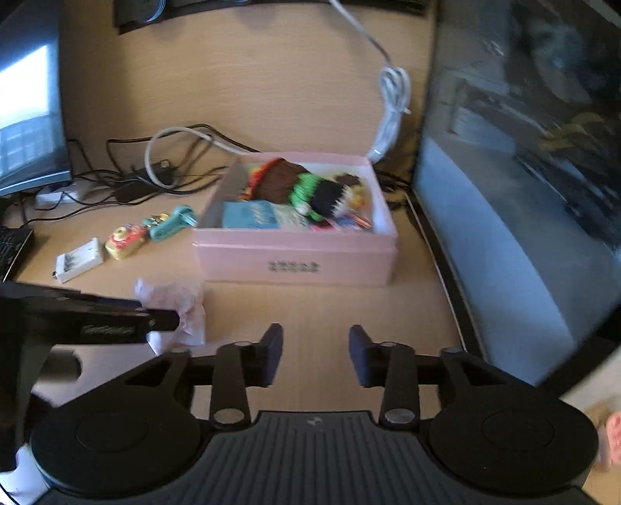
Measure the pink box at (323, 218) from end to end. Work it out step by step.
Actual span ≈ 20.9 cm
Opposite edges: (202, 215), (393, 221)
Span in pixels = √((393 - 202)² + (221 - 215)²) = 191 px
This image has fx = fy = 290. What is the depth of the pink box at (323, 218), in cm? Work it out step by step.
Depth = focal length × actual span / span in pixels = 290 × 20.9 / 191 = 31.7 cm
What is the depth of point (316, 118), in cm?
44.9
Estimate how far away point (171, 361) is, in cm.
7.7
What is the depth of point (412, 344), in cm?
27.2
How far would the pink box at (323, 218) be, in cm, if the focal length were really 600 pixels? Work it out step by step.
Depth = focal length × actual span / span in pixels = 600 × 20.9 / 191 = 65.7 cm
